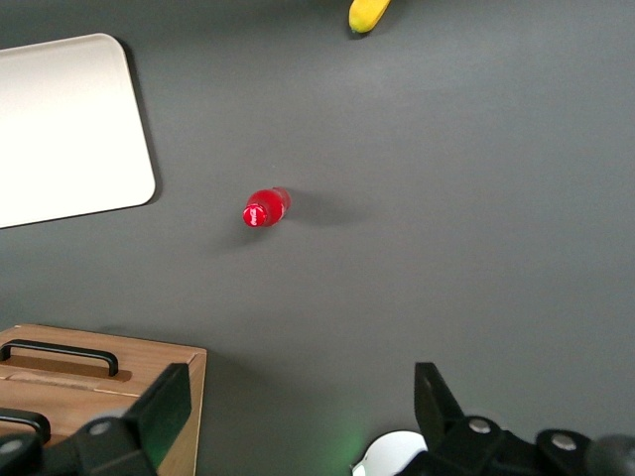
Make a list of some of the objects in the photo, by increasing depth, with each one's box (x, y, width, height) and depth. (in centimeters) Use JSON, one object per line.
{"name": "red bottle", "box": [243, 187, 48, 40], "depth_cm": 48.1}
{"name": "wooden drawer box", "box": [0, 325, 206, 151], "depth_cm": 51.1}
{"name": "white tray", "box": [0, 34, 155, 194], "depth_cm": 61.1}

